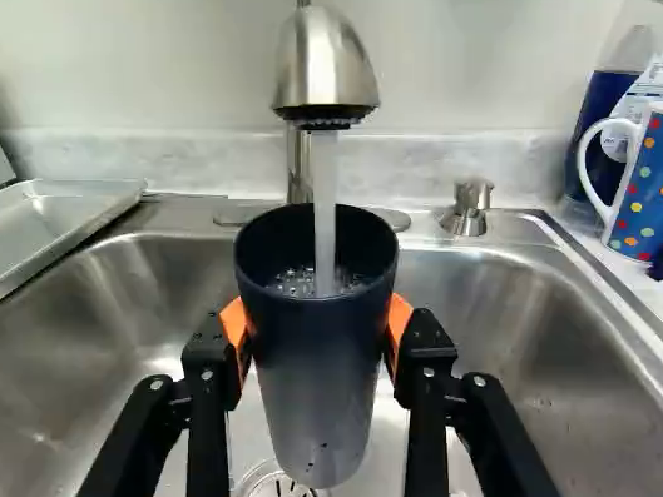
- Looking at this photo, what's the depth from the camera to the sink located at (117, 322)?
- approx. 0.384 m
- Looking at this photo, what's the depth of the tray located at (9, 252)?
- approx. 0.345 m
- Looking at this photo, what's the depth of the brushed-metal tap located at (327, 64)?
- approx. 0.128 m
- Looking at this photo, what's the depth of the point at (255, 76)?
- approx. 0.408 m
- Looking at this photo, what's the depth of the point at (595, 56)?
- approx. 0.372 m
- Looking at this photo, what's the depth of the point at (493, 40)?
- approx. 0.370 m
